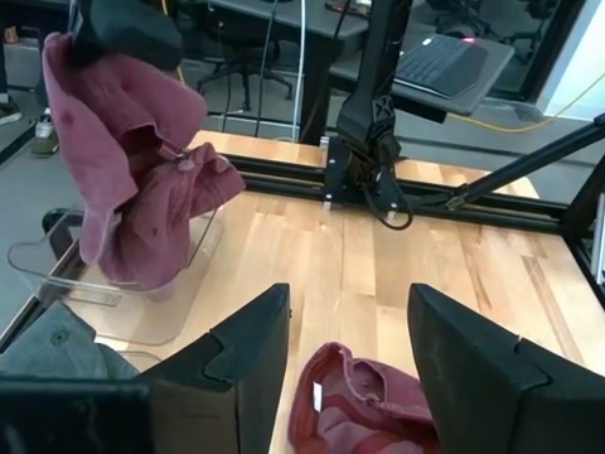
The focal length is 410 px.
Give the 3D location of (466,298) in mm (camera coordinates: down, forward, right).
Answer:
(99, 564, 229)

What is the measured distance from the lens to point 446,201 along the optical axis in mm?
683

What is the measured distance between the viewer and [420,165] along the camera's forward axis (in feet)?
2.69

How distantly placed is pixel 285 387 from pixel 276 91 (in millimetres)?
2785

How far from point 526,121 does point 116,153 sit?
336.1 cm

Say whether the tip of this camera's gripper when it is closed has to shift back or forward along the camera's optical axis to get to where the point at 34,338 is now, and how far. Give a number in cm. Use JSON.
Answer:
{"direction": "forward", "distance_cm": 13.5}

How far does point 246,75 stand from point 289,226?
2.50 metres

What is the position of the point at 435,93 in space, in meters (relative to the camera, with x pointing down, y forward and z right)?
(-0.306, 0.938, 0.307)

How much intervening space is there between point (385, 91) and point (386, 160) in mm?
117

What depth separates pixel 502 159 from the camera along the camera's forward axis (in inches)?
100.79

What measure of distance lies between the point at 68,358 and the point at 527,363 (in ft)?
0.84

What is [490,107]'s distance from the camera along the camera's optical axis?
126.40 inches

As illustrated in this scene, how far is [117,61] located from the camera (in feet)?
1.22

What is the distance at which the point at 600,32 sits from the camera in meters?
2.48

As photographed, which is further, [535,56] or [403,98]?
[535,56]

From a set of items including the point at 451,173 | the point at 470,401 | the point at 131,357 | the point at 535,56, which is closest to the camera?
the point at 470,401

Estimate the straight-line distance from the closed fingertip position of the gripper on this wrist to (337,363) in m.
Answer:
0.36

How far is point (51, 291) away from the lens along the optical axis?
476mm

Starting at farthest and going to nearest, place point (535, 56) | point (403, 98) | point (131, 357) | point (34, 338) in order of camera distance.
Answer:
1. point (535, 56)
2. point (403, 98)
3. point (131, 357)
4. point (34, 338)

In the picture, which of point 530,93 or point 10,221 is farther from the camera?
point 530,93

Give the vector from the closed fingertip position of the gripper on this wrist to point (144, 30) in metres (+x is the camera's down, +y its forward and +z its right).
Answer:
(-0.162, 0.185, -0.125)

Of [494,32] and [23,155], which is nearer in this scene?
[23,155]

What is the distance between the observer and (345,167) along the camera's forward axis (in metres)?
0.71

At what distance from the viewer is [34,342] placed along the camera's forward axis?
24.4 centimetres

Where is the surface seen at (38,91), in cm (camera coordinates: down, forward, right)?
(-79.3, 238.0, -154.4)

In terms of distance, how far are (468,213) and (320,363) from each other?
399mm

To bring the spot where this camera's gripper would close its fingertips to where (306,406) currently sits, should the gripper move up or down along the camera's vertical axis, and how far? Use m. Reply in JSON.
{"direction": "down", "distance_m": 0.162}
